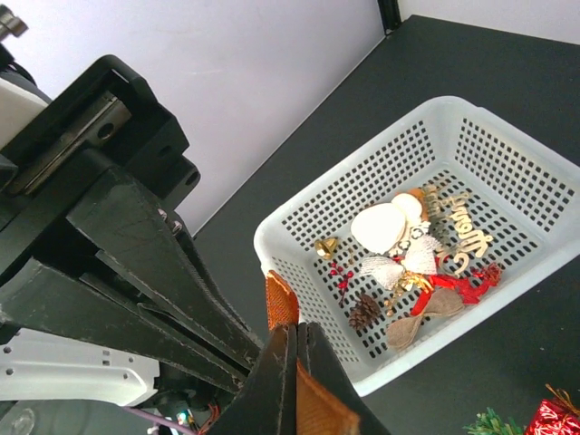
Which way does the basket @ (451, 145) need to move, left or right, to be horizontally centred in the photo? left
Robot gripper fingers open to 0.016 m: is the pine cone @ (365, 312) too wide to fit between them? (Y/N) Y
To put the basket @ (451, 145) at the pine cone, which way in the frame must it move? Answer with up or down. down
